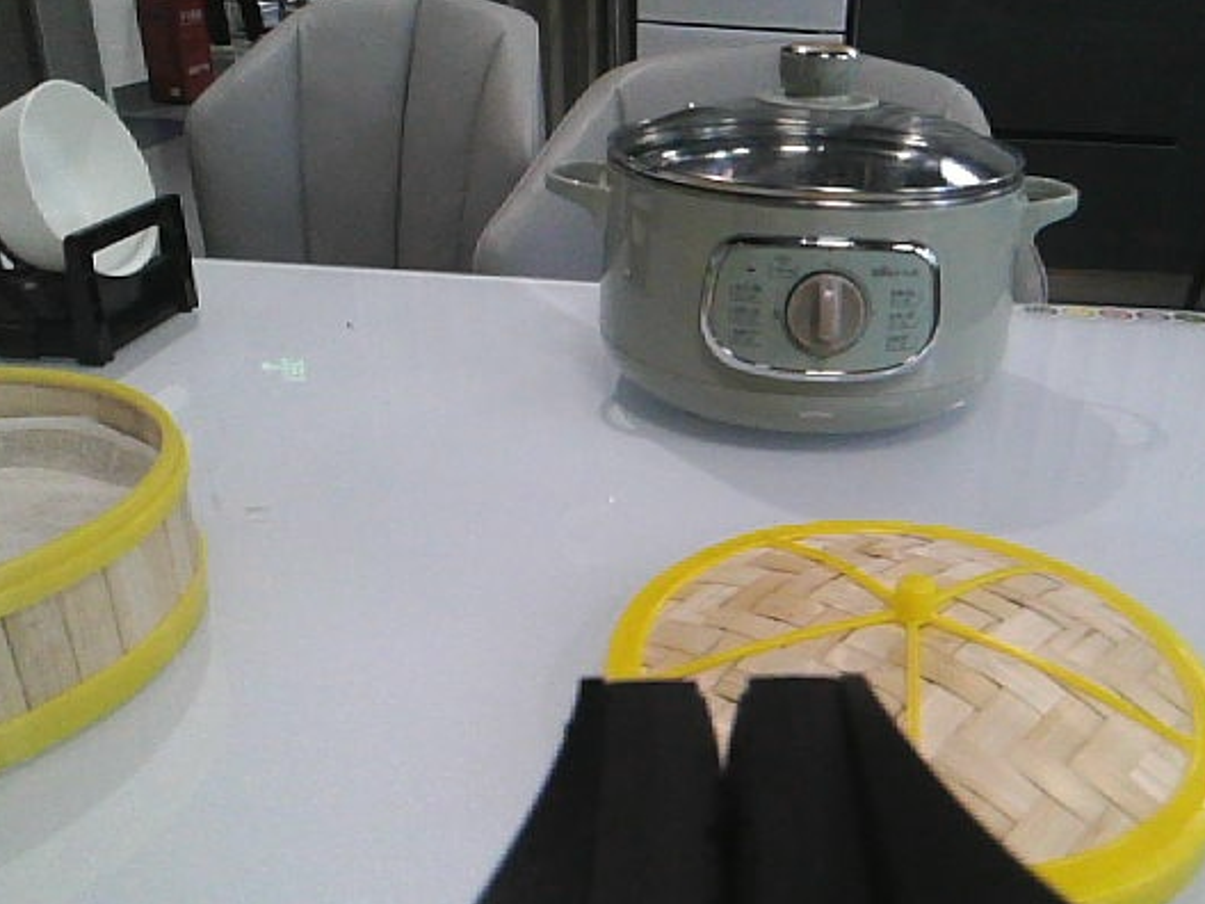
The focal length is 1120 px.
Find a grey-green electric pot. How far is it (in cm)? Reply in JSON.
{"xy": [813, 243], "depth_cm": 55.0}
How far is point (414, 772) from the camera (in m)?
0.374
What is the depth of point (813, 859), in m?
0.088
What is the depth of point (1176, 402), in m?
0.702
